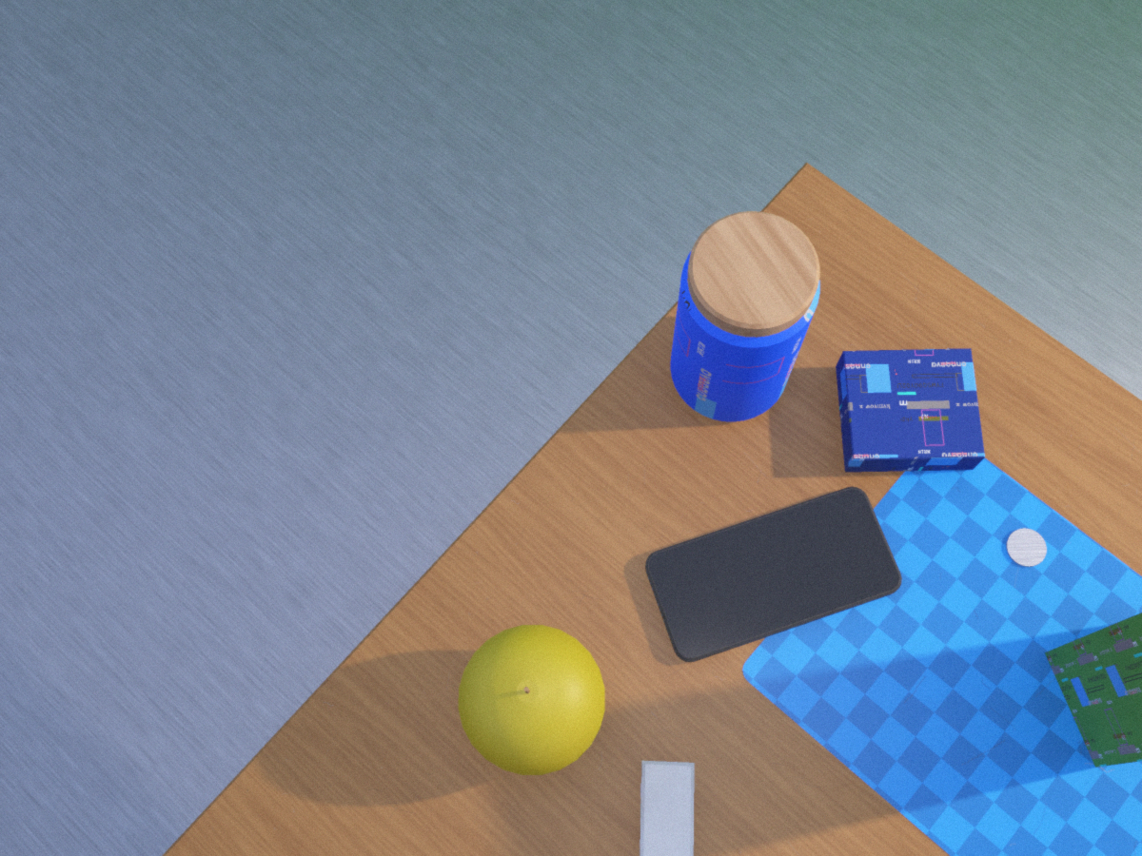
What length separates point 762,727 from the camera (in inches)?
27.37

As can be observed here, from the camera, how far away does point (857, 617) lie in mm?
714

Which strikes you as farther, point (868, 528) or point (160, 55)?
point (160, 55)

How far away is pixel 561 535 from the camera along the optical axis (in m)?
0.736

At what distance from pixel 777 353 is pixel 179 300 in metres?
1.343

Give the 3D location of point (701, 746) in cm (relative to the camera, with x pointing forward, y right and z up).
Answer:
(69.3, 7.7, -18.6)

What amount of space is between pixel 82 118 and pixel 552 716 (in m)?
1.618

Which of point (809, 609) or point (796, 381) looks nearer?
point (809, 609)

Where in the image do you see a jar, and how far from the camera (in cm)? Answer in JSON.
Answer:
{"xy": [742, 314], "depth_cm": 62.1}

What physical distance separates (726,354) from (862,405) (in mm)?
125

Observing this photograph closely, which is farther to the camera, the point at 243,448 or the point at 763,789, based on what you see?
the point at 243,448

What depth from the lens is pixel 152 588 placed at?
5.387ft

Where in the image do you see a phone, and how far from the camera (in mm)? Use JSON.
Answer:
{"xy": [772, 573], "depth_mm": 716}

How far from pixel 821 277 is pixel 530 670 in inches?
13.17

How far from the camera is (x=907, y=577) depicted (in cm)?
72.1

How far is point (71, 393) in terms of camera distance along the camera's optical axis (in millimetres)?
1741

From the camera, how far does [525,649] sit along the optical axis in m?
0.644

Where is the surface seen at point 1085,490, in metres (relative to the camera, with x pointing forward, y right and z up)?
(0.735, 0.320, -0.039)

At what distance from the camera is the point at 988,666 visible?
0.702 metres
